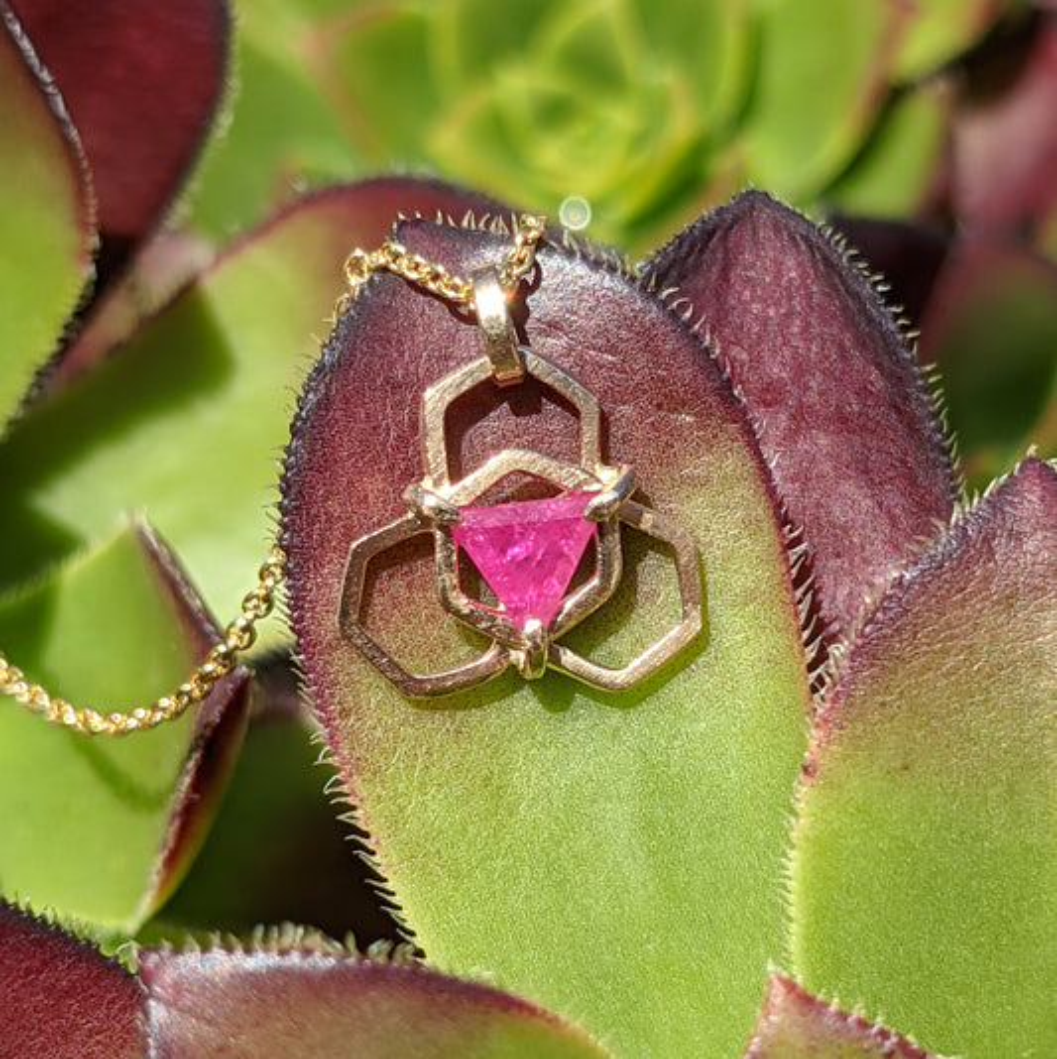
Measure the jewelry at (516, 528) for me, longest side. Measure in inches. 0.9 in
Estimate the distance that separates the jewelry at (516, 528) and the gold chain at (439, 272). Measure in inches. 0.6 in
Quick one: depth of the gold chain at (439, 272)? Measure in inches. 4.5 in
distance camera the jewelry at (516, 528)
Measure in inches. 4.7 in
